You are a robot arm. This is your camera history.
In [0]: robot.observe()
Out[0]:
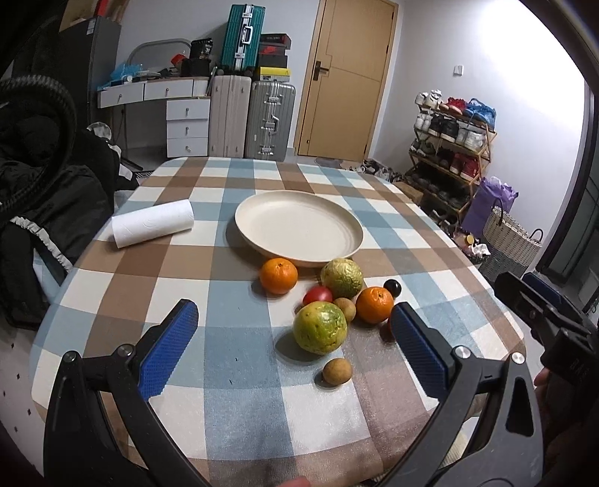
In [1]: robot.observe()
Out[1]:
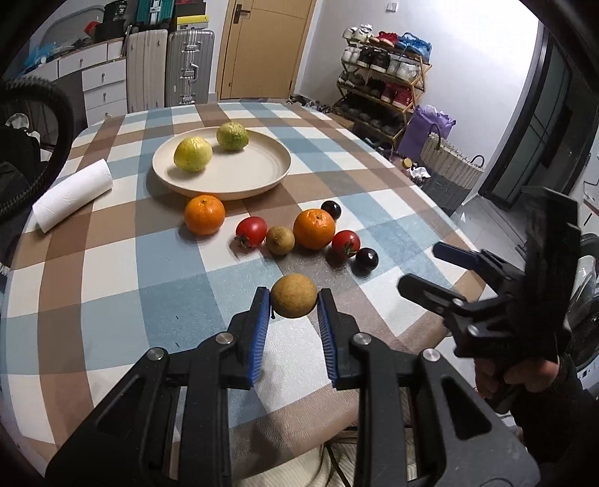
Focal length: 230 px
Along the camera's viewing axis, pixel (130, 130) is 367 mm out.
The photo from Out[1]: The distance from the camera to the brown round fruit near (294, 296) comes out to 116 mm.
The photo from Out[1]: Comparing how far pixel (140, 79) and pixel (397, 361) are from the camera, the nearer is pixel (397, 361).
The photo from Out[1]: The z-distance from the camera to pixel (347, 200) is 323 mm.
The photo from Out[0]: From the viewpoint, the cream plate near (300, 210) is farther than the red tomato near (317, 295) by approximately 185 mm.
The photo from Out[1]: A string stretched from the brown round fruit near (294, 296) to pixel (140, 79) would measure 1813 mm.
